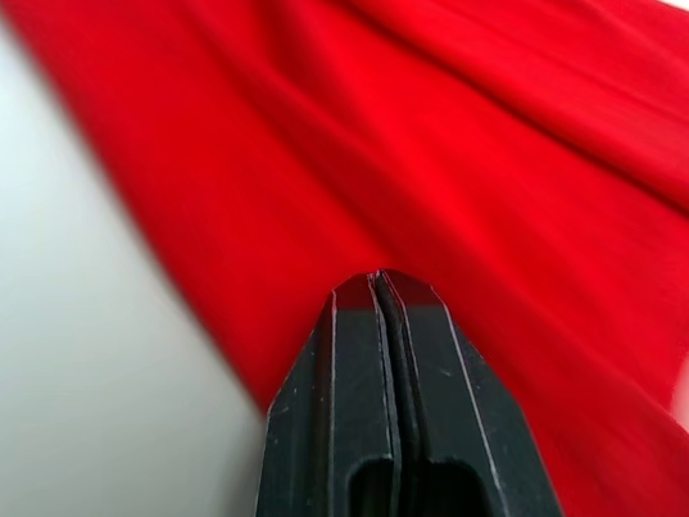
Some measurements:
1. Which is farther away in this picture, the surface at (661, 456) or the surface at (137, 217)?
The surface at (137, 217).
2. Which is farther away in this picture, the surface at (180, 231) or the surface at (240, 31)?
The surface at (240, 31).
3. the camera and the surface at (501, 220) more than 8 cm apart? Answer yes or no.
Yes.
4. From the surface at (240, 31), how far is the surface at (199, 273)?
8.0 cm.
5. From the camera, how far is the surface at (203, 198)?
10.6 cm.
